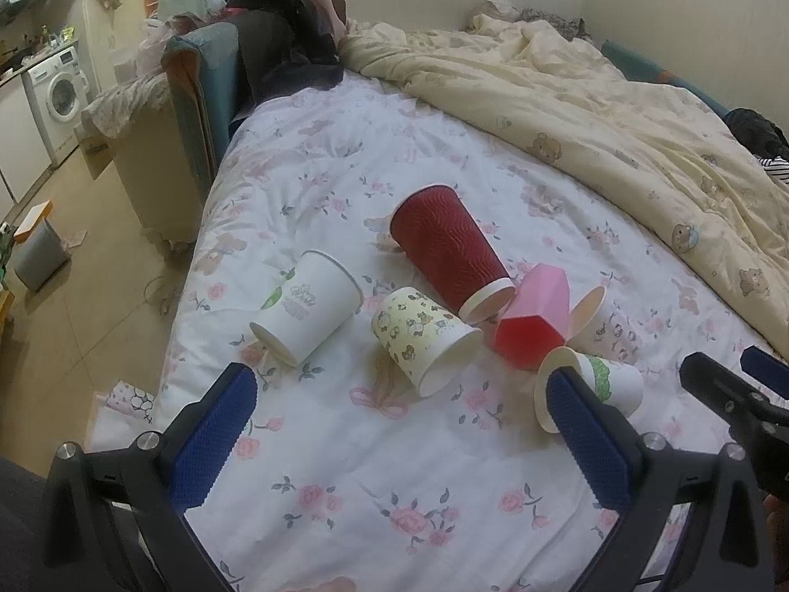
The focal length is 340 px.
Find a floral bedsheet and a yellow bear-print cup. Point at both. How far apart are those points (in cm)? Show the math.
Floral bedsheet: pixel (398, 497), depth ≈ 20.5 cm
Yellow bear-print cup: pixel (424, 341), depth ≈ 24.0 cm
Difference in the image plane ≈ 11.2 cm
Depth difference = 24.0 − 20.5 = 3.5 cm
Distance = √(difference in the image plane² + depth difference²) = √(11.2² + 3.5²) = 11.7 cm
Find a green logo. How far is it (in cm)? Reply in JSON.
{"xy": [273, 297], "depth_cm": 25.7}
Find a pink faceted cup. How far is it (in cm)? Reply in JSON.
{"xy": [532, 322], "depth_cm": 26.5}
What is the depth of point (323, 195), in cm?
42.9
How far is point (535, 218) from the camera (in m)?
0.458
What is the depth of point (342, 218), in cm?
40.6
